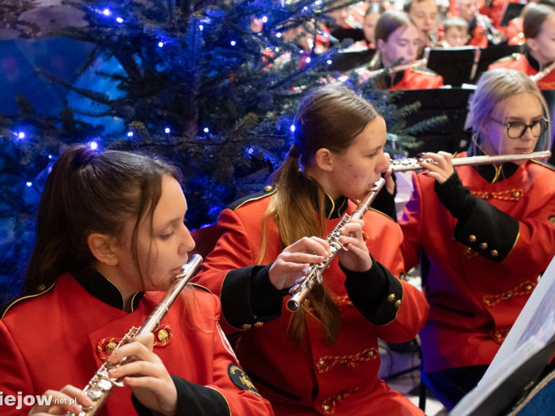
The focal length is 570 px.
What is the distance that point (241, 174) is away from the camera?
2.24 metres

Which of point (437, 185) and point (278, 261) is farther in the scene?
point (437, 185)

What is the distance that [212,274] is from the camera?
1595mm

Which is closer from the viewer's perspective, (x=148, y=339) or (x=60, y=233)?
(x=148, y=339)

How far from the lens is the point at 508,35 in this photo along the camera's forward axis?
24.1ft

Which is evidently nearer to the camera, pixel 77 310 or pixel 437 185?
pixel 77 310

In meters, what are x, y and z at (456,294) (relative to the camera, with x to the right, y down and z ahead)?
(0.65, 0.31, 2.08)

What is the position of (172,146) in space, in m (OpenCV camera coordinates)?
(-0.35, -0.21, 1.93)

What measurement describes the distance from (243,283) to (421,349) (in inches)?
38.4

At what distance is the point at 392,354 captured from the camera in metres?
2.89

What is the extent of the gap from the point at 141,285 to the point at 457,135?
2605 millimetres

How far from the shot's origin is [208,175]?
2.09 metres

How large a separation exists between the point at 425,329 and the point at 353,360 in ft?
1.91

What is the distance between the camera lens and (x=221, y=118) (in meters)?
2.15

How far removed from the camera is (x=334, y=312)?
1642mm

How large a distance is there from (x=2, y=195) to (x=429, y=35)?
5331 millimetres

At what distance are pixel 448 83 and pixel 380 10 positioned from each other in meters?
2.55

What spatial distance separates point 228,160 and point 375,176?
0.55 m

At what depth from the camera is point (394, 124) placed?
2.57 m

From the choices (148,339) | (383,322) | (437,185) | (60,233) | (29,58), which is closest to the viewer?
(148,339)

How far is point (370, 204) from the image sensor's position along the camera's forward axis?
70.1 inches

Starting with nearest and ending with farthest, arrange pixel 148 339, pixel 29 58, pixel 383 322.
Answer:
pixel 148 339 → pixel 383 322 → pixel 29 58

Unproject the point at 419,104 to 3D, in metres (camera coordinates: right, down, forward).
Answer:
(0.60, -0.44, 2.41)
